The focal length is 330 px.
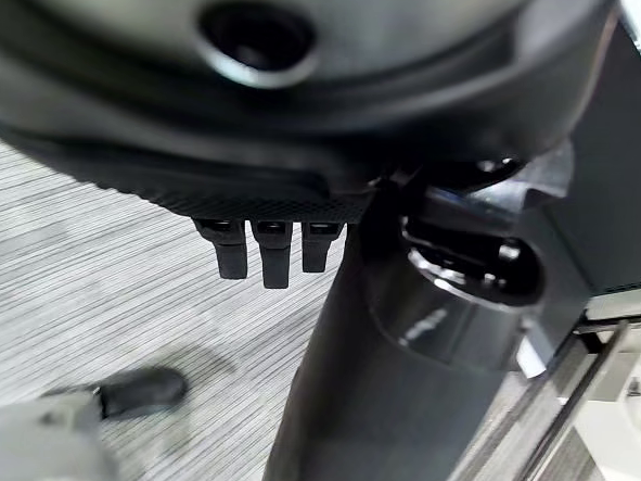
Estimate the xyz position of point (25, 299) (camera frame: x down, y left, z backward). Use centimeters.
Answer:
(9.4, 47.1, -52.5)

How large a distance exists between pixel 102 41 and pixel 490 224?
71mm

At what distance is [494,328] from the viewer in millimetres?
61

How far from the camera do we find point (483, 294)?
0.203 feet

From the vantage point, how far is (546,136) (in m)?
0.06

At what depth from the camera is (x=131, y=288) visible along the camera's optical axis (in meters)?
0.58

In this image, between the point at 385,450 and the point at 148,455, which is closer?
the point at 385,450

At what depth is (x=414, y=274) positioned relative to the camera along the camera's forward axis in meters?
0.06

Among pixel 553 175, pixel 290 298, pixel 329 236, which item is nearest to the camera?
pixel 553 175

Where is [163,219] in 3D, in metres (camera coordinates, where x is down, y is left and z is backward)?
(-0.038, 0.298, -0.633)

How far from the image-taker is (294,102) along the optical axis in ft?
0.17

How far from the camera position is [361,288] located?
72 mm

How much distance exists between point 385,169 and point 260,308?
626 millimetres

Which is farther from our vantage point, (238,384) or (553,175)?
(238,384)

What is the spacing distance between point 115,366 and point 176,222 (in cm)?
27.2

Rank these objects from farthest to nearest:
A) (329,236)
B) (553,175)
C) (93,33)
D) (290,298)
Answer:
(290,298) → (329,236) → (553,175) → (93,33)

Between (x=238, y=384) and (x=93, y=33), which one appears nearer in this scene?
(x=93, y=33)

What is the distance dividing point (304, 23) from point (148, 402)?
1.925 ft

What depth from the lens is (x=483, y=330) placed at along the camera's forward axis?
61 mm

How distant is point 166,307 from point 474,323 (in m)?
0.63

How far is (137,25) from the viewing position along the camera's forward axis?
0.04 metres

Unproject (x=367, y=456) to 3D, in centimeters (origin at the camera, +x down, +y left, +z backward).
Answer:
(5.2, -1.1, -7.6)

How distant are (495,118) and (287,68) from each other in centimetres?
3.3
